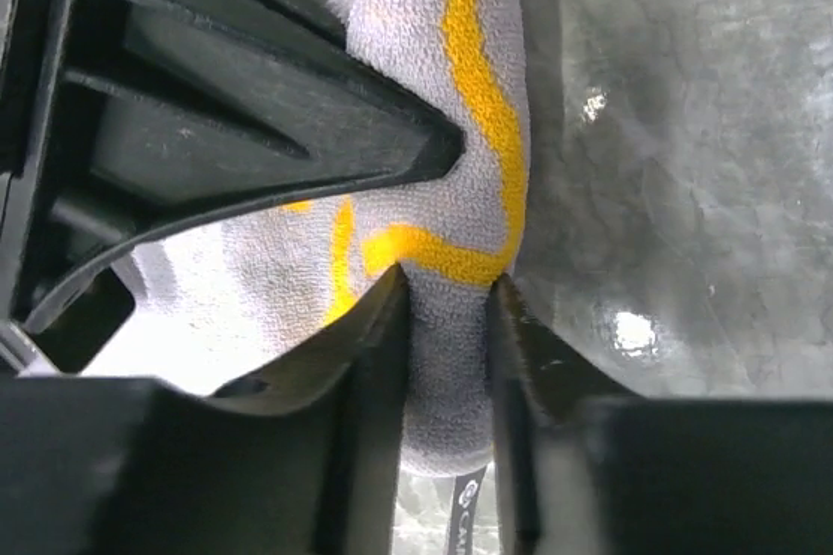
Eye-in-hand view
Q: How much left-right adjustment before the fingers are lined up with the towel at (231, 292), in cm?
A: Left by 8 cm
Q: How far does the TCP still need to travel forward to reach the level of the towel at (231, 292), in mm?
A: 26 mm
